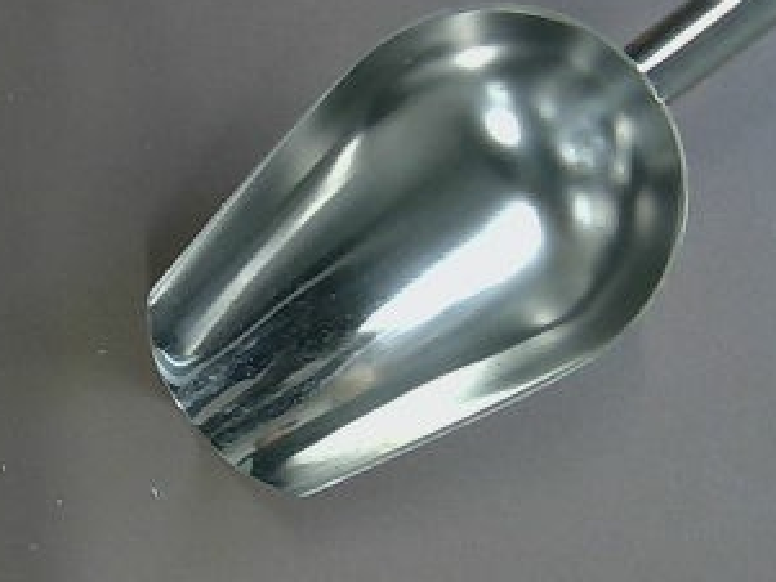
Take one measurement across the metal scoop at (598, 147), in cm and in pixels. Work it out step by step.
Real size ≈ 7.7 cm
Opposite edges: (463, 11), (681, 230)
Size in pixels = sqrt((681 - 463)^2 + (230 - 11)^2) = 309 px
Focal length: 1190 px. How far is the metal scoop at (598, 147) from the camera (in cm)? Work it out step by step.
Depth = focal length * real size / size in pixels = 1190 * 7.7 / 309 = 29.7 cm
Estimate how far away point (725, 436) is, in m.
0.34
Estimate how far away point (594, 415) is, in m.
0.34
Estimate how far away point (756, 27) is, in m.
0.30
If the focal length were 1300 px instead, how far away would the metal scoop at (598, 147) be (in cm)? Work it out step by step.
Depth = focal length * real size / size in pixels = 1300 * 7.7 / 309 = 32.4 cm
